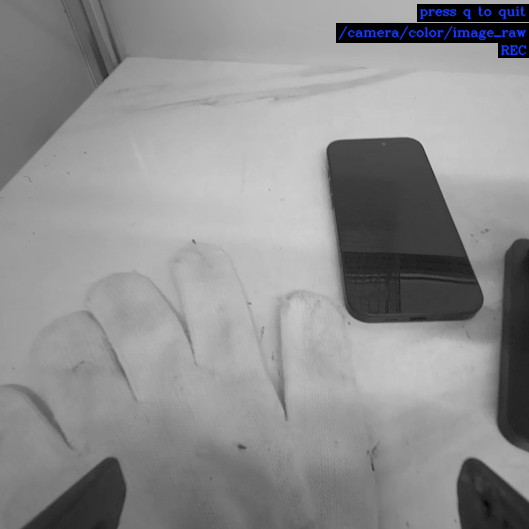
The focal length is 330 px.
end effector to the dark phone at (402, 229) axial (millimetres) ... 138
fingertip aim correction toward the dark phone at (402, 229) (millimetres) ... right by 66 / up by 26
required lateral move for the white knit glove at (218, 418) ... left
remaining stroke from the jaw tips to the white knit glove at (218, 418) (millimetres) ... 36
